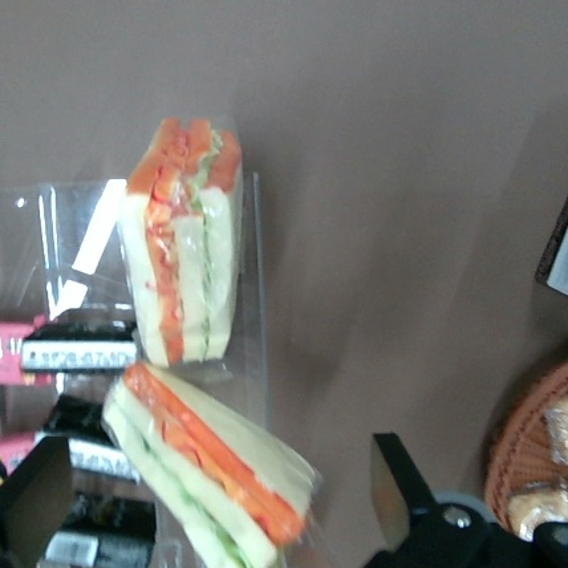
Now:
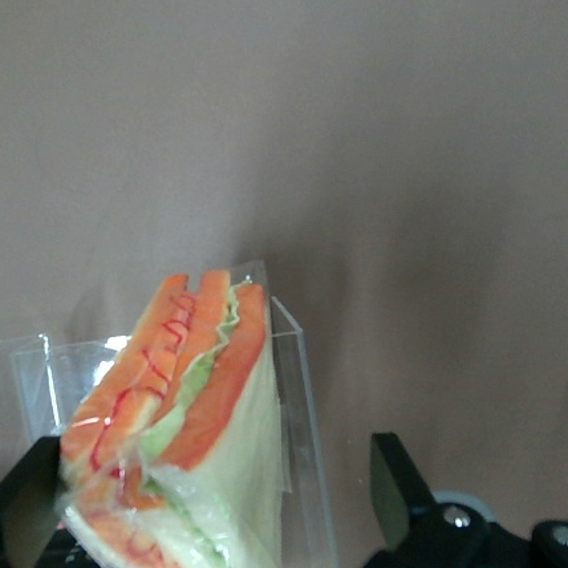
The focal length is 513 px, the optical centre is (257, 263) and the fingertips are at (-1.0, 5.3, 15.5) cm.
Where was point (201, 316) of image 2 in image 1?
[195, 141]
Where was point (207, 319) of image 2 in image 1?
[200, 142]
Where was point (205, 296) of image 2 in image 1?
[195, 131]
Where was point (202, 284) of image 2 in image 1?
[190, 126]
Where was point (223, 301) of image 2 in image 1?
[209, 135]
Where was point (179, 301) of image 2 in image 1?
[178, 132]
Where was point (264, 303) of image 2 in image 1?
[237, 143]
